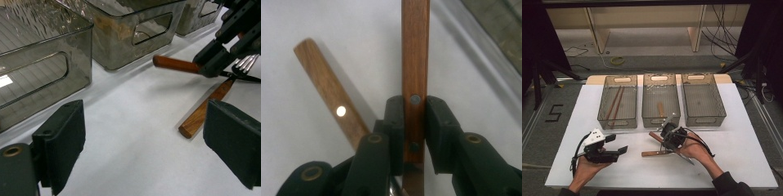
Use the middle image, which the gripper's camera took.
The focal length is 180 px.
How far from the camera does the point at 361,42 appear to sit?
138mm

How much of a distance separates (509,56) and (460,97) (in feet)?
0.154

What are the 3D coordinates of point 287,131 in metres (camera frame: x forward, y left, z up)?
(0.131, 0.075, -0.024)

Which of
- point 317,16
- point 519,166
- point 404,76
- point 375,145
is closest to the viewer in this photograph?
point 375,145

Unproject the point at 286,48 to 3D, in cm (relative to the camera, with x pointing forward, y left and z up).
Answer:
(14.0, 8.1, 3.8)

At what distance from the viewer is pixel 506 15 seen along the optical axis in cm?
10.8

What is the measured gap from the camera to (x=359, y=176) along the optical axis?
0.049m

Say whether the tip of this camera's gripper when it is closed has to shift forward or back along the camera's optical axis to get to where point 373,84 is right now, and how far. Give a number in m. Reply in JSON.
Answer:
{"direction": "forward", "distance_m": 0.021}

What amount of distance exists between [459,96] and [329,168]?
10.3 cm

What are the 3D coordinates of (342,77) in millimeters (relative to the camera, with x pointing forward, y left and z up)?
(135, 37, 16)

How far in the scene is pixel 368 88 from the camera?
0.436ft

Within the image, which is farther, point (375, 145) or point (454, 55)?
point (454, 55)

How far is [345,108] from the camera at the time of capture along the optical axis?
12.1 centimetres

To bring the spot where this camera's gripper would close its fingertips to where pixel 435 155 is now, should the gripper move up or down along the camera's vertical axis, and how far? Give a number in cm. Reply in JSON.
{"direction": "down", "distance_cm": 1.7}

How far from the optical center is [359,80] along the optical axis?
0.134m

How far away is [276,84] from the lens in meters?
0.136

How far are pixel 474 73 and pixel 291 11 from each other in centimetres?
15.3

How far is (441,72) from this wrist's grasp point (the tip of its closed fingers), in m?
0.041

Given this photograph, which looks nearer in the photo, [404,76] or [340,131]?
[404,76]

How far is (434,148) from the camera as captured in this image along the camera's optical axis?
74mm

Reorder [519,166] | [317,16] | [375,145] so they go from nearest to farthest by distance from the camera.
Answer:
[375,145] → [519,166] → [317,16]

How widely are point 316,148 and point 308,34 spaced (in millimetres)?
87

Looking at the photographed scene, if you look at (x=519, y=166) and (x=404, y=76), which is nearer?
(x=404, y=76)

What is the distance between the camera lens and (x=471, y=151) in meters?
0.059

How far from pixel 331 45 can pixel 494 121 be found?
135 millimetres

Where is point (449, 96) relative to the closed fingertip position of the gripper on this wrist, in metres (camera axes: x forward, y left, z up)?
(0.018, -0.030, 0.007)

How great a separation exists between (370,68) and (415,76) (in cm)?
6.0
